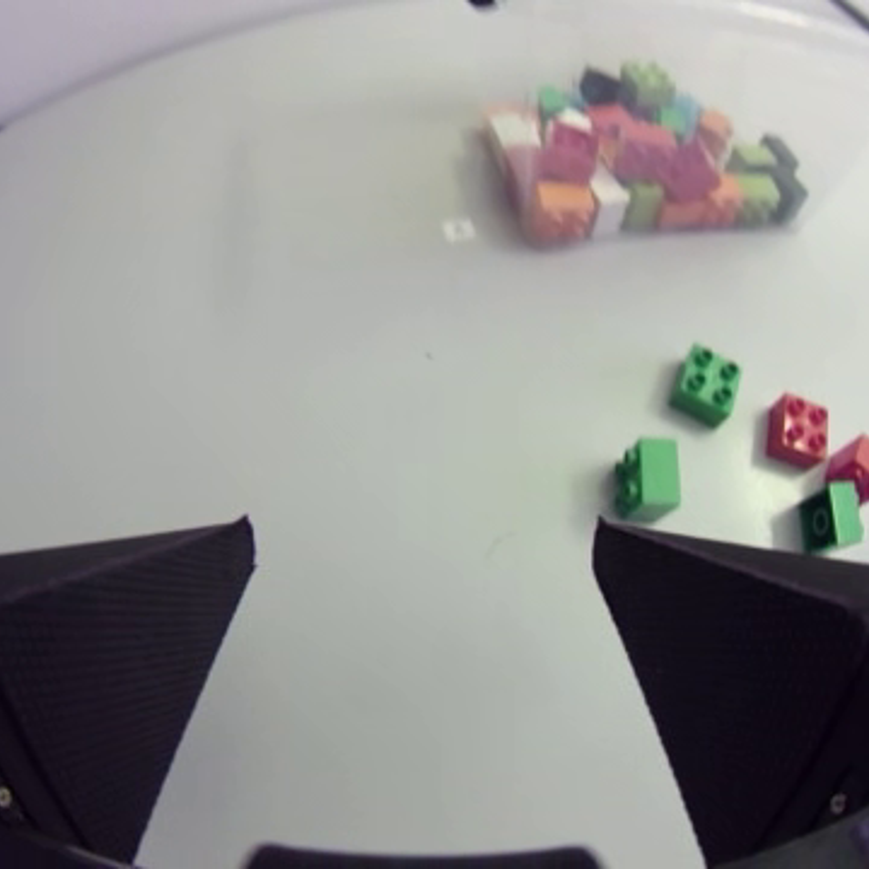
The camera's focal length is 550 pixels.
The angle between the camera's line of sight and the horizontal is 68°.
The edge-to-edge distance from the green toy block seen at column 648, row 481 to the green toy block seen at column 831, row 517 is 8.5 centimetres.
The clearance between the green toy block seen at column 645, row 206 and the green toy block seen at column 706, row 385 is 8.9 centimetres.
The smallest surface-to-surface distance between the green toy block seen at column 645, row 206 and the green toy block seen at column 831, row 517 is 18.2 centimetres.
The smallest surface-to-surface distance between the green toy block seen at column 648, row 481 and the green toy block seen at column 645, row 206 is 14.3 centimetres.
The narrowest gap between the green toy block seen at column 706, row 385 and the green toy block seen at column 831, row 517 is 6.6 centimetres.
